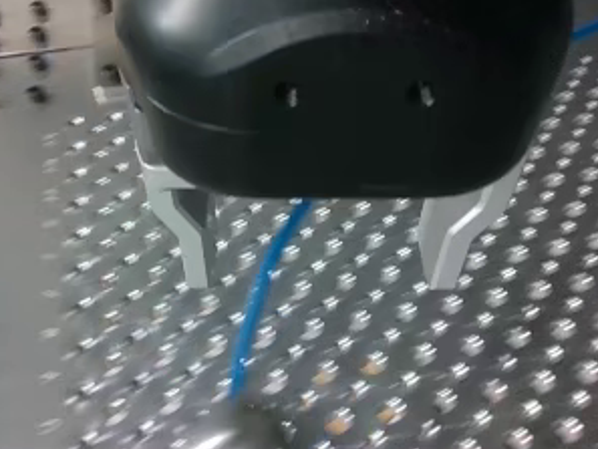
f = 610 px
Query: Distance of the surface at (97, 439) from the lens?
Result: roughly 215 mm
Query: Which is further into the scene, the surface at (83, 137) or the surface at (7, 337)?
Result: the surface at (83, 137)
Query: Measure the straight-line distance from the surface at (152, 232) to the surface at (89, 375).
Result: roughly 73 mm
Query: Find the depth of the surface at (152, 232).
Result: roughly 278 mm
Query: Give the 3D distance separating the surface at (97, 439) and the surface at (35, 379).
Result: roughly 37 mm
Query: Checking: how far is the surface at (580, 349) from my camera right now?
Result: roughly 248 mm
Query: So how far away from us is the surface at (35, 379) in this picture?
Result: roughly 229 mm
